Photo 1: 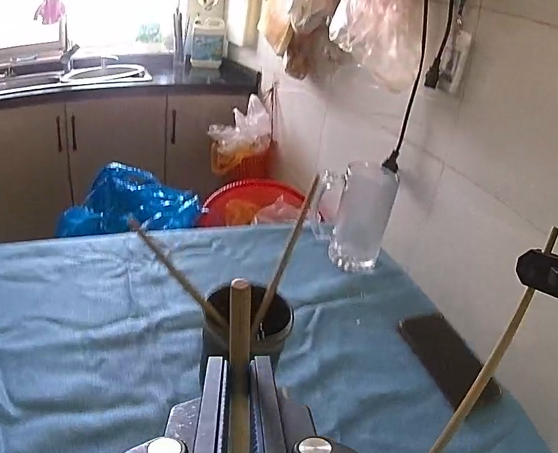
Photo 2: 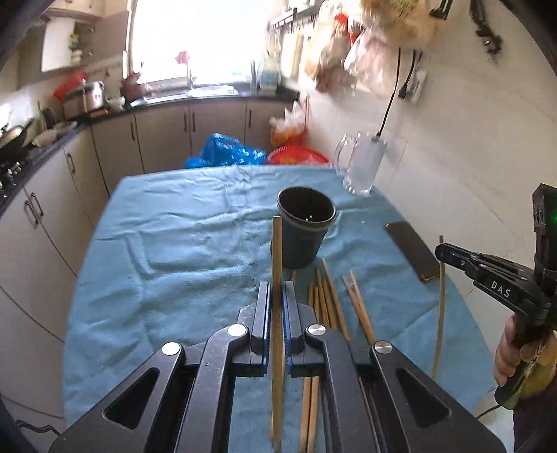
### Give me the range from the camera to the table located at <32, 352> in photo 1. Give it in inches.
14.6 inches

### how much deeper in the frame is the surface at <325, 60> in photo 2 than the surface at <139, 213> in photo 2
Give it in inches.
12.9 inches

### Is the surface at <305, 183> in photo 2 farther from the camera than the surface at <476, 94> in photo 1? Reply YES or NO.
NO

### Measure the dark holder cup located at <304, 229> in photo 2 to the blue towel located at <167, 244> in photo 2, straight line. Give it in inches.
9.0 inches

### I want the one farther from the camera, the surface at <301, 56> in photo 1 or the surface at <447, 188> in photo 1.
the surface at <301, 56> in photo 1

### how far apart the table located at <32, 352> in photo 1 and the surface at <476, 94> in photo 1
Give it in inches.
29.8 inches

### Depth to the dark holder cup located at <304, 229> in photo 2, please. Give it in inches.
10.6 inches

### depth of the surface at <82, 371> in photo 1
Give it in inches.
14.5 inches

